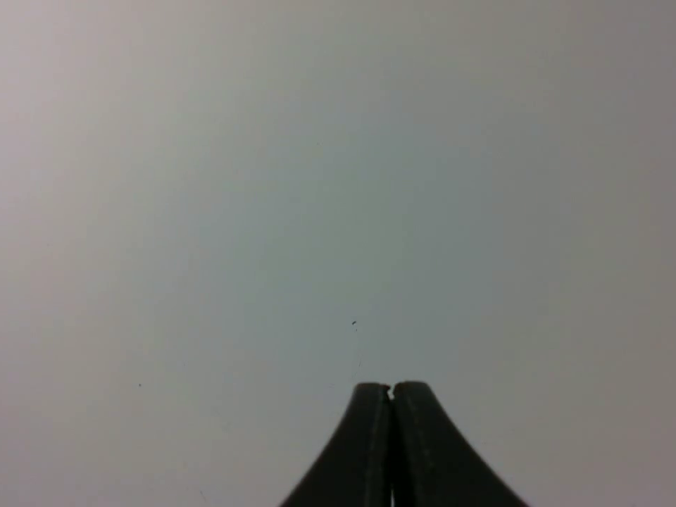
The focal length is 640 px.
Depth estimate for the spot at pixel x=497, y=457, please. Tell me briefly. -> 30.6 cm, roughly.
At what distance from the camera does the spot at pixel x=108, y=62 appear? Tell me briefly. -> Estimated at 34.1 cm.
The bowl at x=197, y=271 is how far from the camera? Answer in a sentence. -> I can't spot any bowl.
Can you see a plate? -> no
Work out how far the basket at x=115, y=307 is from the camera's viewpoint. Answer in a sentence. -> I can't spot any basket.
